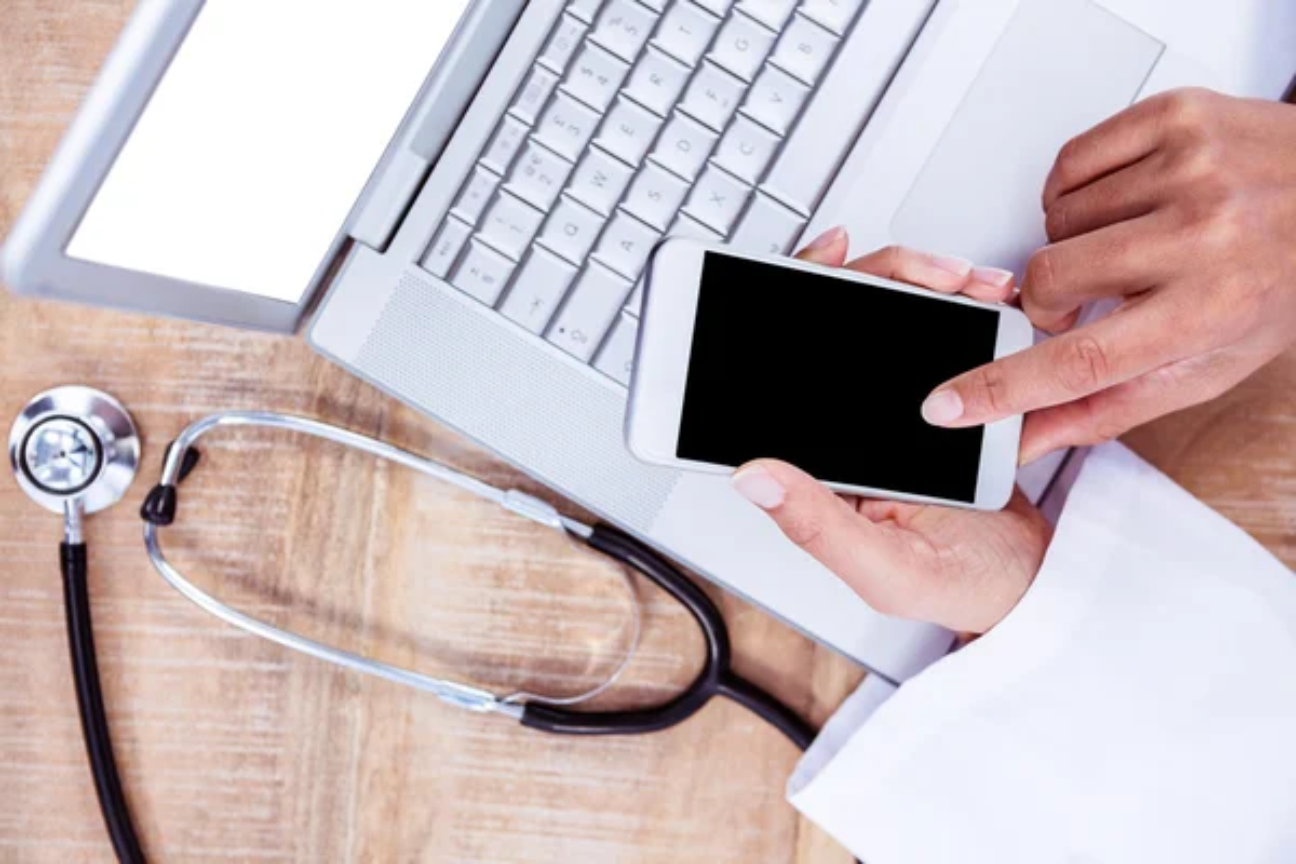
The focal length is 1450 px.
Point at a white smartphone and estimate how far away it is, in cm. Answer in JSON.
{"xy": [817, 374], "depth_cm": 45.4}
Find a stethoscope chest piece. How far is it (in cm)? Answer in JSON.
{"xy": [74, 450], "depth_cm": 53.6}
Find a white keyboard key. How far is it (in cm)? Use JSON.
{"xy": [588, 312], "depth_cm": 48.9}
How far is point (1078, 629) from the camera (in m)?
0.503
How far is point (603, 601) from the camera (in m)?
0.547
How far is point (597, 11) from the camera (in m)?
0.485
